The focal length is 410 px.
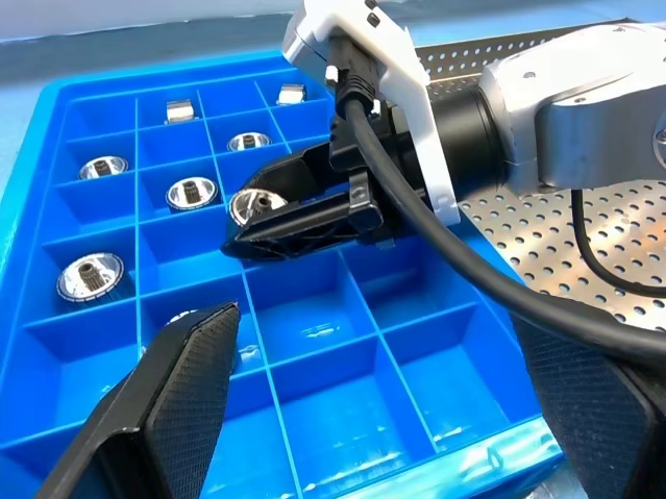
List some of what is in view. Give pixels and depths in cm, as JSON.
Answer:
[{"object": "blue tray", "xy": [345, 405], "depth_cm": 19.3}]

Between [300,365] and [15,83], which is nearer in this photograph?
[300,365]

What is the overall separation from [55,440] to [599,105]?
0.23m

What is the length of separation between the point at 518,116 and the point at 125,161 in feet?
0.83

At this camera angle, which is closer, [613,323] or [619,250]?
[613,323]

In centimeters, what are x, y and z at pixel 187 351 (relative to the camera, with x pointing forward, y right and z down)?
(7.5, -2.7, 1.9)

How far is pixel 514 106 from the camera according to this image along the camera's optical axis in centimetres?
15.4

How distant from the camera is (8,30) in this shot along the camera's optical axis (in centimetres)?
50.8

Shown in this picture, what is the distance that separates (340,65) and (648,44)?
0.11m

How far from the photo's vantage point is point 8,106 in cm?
39.5

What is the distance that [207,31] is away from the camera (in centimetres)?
52.8

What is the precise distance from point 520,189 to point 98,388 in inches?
8.52

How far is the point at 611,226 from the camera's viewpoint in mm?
305

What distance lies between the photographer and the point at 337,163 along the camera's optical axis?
15.9 centimetres

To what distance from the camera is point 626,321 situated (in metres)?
0.24

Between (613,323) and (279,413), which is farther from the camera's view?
(279,413)

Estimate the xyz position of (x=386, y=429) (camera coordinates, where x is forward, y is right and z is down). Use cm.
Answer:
(18.6, 2.4, 8.3)

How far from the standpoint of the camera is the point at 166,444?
0.212 feet
